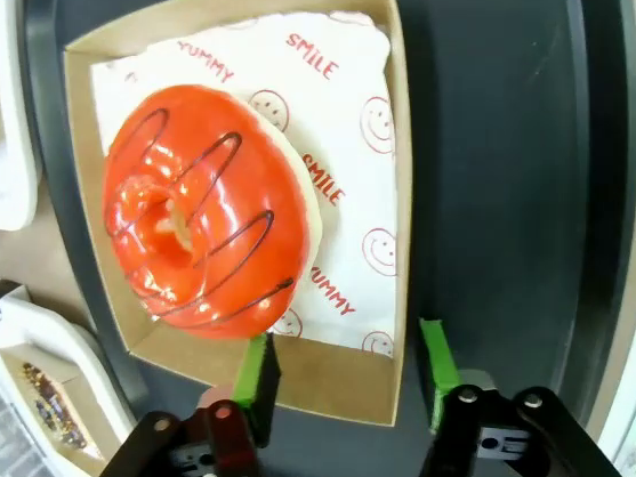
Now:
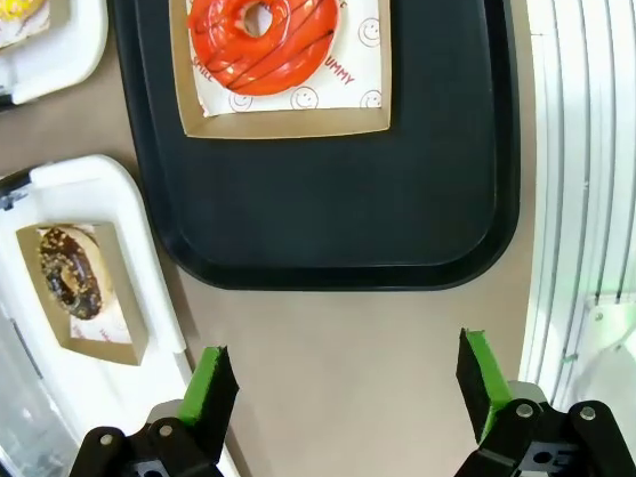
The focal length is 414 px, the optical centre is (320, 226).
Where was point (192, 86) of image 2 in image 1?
hidden
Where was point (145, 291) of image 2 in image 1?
hidden
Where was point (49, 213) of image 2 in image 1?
[24, 339]
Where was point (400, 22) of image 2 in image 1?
[435, 230]
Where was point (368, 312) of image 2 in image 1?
out of view
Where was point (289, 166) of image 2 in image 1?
hidden
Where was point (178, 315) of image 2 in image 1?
hidden
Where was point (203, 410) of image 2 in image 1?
on the gripper
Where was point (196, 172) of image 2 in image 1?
hidden
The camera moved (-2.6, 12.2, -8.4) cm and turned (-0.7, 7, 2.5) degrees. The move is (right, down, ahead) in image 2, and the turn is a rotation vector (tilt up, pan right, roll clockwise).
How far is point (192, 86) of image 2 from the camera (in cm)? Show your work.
In image 1: hidden, so can't triangulate
Depth ~ 25.3 cm
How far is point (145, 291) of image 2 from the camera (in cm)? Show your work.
In image 1: hidden, so can't triangulate
Depth ~ 34.4 cm
